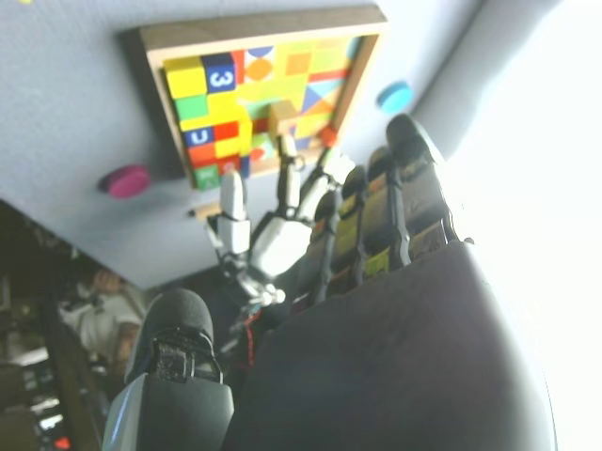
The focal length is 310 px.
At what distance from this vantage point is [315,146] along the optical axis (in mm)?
460

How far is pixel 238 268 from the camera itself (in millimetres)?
328

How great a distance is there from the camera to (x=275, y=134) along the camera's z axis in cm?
35.3

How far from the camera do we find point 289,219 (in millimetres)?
314
